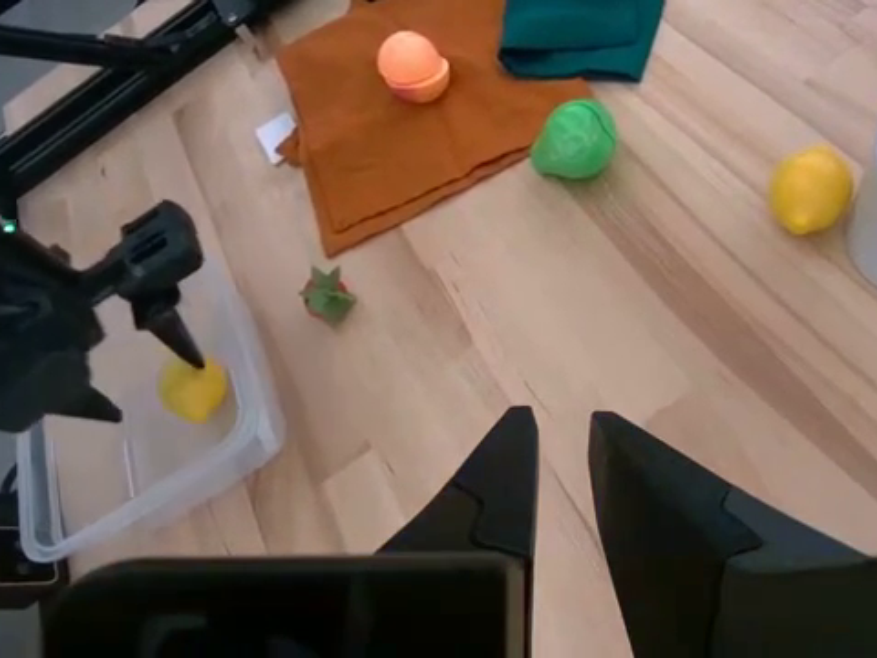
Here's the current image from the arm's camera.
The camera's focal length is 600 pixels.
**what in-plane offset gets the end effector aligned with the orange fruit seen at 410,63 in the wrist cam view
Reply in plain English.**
7.6 centimetres to the left and 9.2 centimetres up to line up with the orange fruit seen at 410,63.

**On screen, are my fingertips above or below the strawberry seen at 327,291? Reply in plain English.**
In the picture, the fingertips are below the strawberry seen at 327,291.

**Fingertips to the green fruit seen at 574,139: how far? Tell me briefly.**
31.2 centimetres in a straight line.

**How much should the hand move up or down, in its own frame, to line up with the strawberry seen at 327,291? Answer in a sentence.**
The up/down offset of the strawberry seen at 327,291 from the tool axis, in the gripper's own frame, is 6.0 centimetres down.

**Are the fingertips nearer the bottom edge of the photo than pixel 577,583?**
No.

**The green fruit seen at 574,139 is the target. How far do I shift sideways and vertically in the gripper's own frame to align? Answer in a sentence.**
The in-plane displacement from the gripper axis to the green fruit seen at 574,139 amounts to 4.1 centimetres to the right and 3.9 centimetres up.

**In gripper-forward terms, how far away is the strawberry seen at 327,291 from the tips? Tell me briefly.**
Looks like 30.1 centimetres.

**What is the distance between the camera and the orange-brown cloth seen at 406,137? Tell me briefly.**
47.9 centimetres.

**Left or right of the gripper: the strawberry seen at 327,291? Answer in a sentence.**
That's left.

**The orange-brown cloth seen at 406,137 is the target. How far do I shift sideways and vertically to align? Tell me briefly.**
Approximately 8.2 centimetres to the left and 3.7 centimetres up.

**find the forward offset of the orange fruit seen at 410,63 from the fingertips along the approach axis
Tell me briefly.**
41.0 centimetres in the pointing direction.

